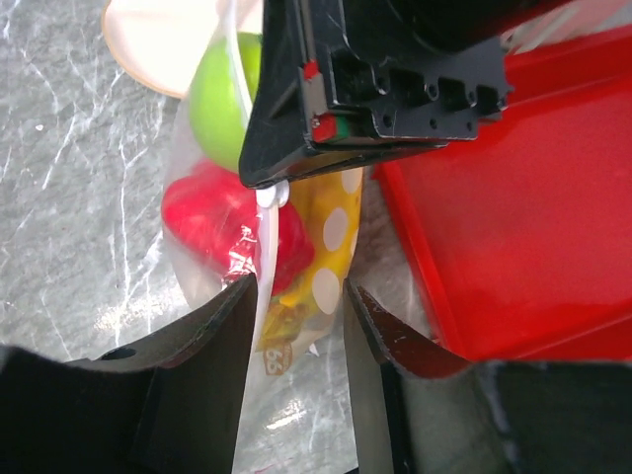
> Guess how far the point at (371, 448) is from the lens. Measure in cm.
8 centimetres.
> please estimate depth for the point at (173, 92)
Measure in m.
0.37 metres.
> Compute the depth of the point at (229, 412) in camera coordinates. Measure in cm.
11 centimetres.
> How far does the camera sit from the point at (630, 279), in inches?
16 inches.
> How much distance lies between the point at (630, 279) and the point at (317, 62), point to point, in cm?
46 centimetres.
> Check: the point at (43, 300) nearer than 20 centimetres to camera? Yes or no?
No.
